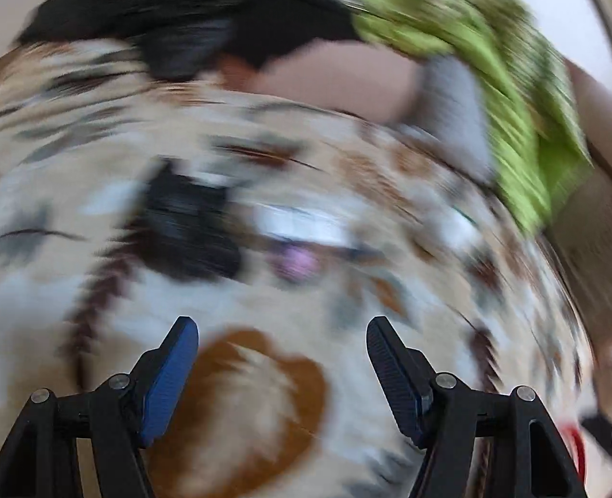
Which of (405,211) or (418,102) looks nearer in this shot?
(405,211)

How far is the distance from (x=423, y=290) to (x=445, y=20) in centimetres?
66.8

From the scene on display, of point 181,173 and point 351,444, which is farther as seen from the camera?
point 181,173

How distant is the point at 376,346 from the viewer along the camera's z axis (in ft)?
0.343

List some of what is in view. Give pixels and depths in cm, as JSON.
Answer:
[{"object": "white carton", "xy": [304, 223], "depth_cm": 25.9}, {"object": "black bag", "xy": [188, 231], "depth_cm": 24.5}, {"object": "purple wad", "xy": [296, 262], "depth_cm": 25.9}]

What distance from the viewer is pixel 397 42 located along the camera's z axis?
556 millimetres

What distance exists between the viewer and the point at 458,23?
0.511 m

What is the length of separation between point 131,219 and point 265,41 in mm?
456

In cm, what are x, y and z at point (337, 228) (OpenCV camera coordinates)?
(2.9, -1.9, 27.2)

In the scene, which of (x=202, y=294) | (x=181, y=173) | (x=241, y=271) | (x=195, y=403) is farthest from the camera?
(x=181, y=173)

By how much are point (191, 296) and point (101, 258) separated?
80 mm

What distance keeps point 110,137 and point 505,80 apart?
0.811m

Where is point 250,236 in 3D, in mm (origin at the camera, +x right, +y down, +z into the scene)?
(-51, -11, 270)

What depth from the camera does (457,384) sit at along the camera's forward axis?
7.3cm

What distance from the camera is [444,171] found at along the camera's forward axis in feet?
1.939

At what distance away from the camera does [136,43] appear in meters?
0.365

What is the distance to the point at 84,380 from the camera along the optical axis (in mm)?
133

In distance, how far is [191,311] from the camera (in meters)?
0.202
